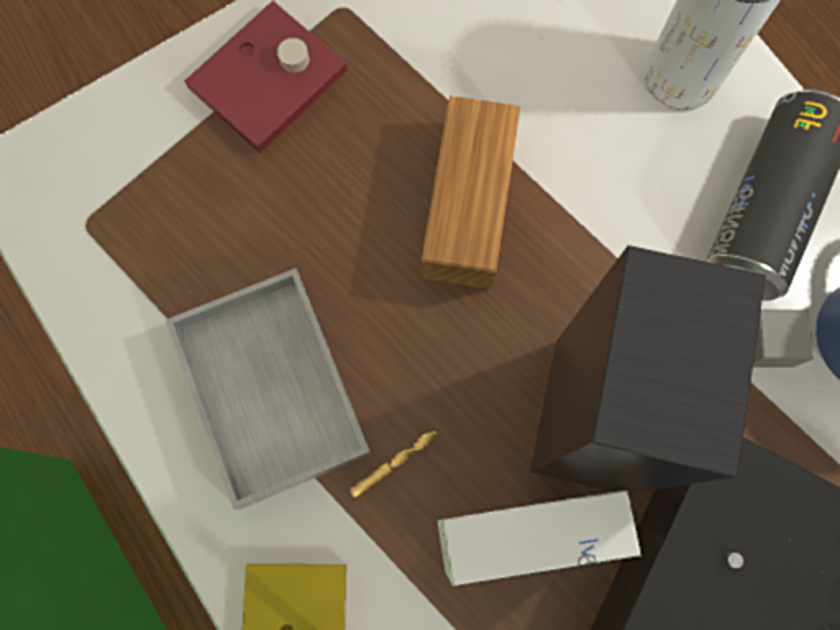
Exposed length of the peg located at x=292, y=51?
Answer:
1.1 cm
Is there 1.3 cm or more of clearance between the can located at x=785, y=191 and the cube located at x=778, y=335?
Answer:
no
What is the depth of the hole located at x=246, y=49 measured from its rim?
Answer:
0.3 cm
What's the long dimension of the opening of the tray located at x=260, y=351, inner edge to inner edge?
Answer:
11.9 cm
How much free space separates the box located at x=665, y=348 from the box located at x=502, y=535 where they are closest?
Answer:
0.8 cm
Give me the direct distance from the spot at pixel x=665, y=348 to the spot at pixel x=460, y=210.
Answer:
21.4 cm
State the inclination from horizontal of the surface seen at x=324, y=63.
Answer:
0 degrees
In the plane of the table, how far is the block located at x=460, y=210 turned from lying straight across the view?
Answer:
81 degrees
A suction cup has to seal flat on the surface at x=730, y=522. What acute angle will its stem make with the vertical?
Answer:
0 degrees
